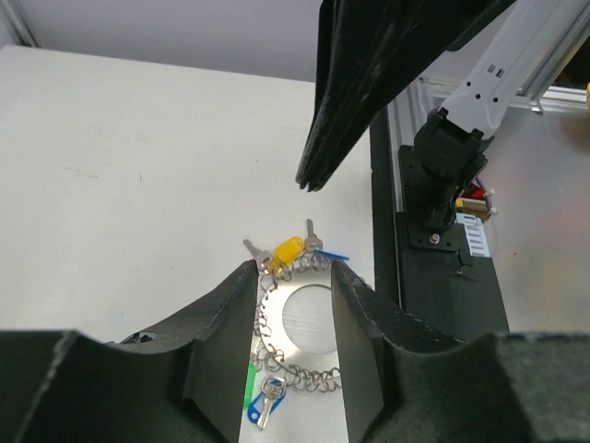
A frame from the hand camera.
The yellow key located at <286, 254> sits 32.3 cm from the gripper's fingertips.
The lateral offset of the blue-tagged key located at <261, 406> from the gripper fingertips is 3.6 cm left.
